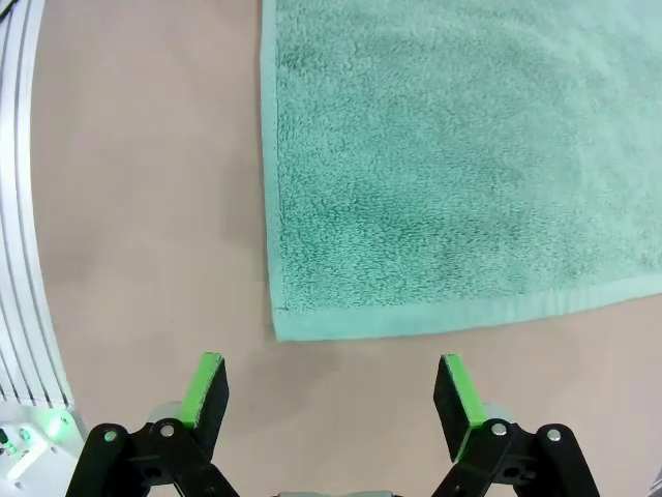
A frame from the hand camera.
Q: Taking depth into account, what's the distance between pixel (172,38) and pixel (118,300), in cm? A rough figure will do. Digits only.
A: 14
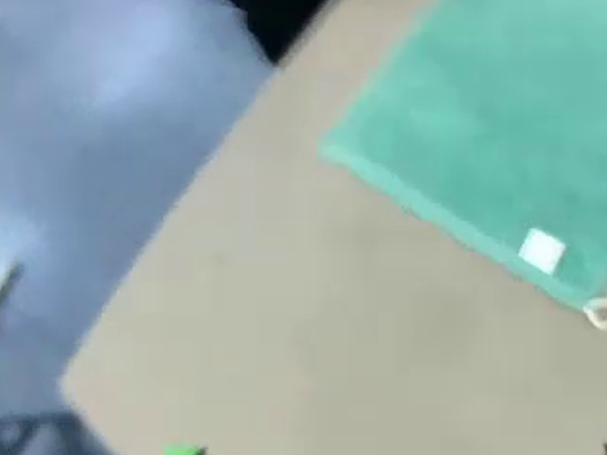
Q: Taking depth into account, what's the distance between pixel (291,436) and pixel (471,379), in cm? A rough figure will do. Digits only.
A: 20
